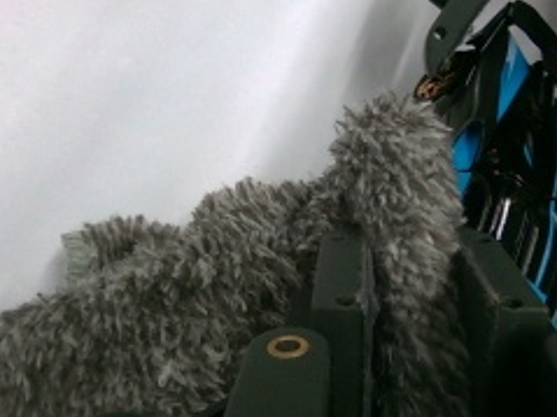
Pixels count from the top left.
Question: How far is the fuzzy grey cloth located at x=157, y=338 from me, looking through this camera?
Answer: The depth is 100 mm.

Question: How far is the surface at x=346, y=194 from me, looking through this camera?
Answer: The depth is 97 mm.

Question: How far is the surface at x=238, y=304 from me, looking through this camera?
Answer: The depth is 100 mm.

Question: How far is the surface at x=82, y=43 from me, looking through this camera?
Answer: The depth is 179 mm.

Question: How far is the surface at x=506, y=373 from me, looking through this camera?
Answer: The depth is 67 mm.

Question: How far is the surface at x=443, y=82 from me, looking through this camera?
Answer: The depth is 154 mm.

